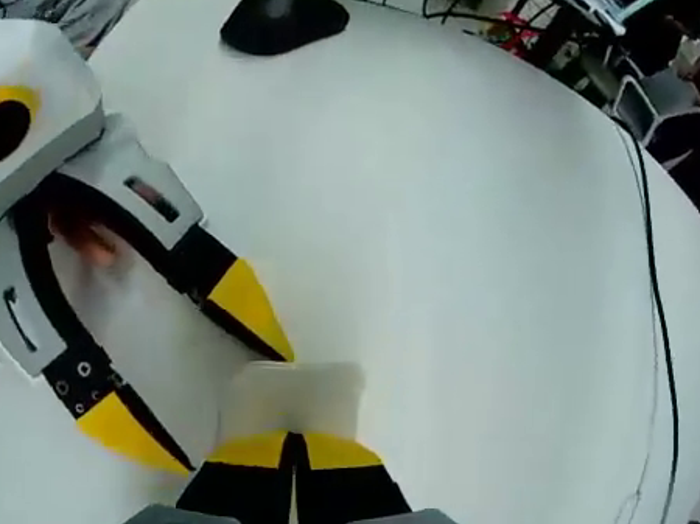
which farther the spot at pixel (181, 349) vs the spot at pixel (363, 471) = The spot at pixel (181, 349)
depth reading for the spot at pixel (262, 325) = 125 mm
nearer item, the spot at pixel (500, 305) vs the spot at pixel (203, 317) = The spot at pixel (203, 317)
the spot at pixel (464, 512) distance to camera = 144 mm
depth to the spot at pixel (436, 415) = 156 mm
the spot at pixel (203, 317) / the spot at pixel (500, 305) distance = 165 mm
